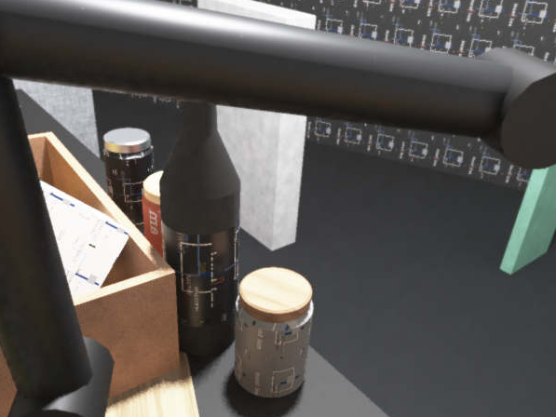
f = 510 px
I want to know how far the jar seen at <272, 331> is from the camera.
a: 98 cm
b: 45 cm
b
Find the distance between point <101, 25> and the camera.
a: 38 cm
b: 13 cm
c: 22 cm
c
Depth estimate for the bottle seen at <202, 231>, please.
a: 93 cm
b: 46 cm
b
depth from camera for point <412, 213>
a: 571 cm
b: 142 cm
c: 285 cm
c
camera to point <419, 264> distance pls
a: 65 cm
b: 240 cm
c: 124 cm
b
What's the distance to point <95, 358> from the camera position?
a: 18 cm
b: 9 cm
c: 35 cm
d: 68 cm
c
